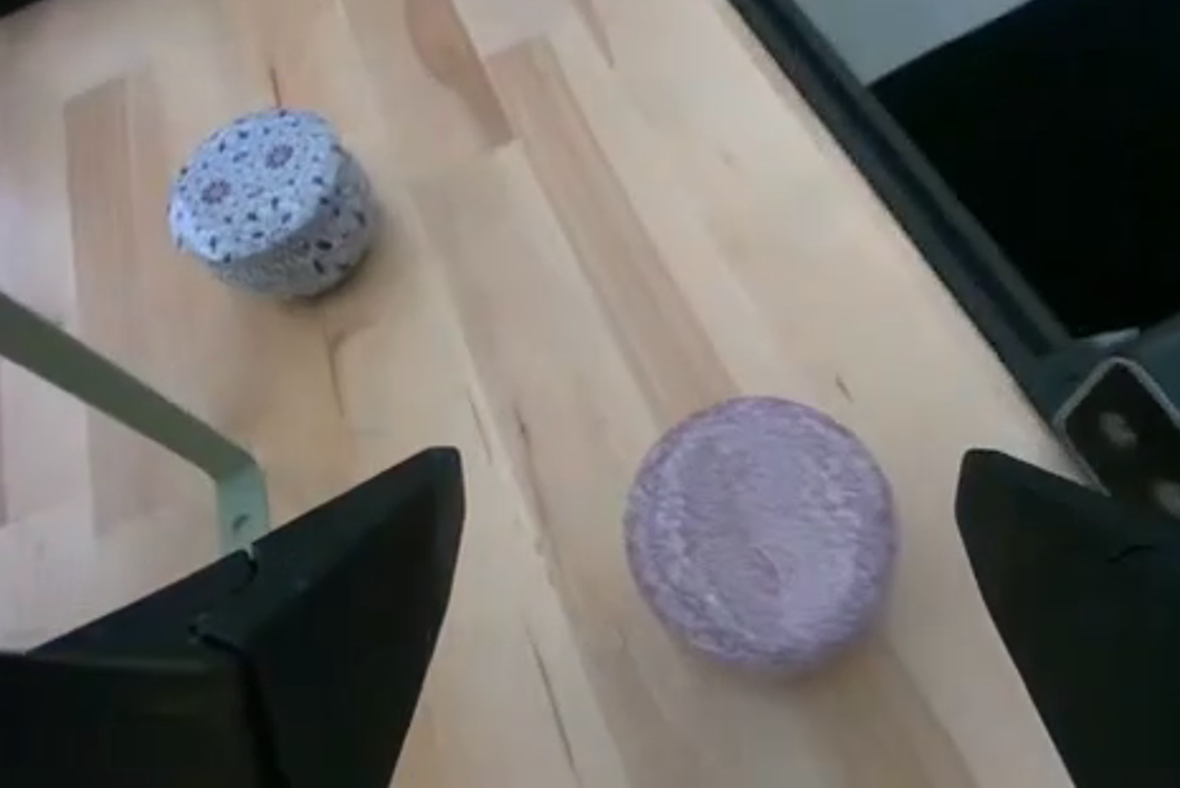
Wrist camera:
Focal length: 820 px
the lavender patterned tin at x=765, y=533 span across: 6.0 centimetres
the blue-grey patterned tin at x=272, y=198 width across: 6.5 centimetres
estimated depth of the lavender patterned tin at x=765, y=533: 18.0 centimetres
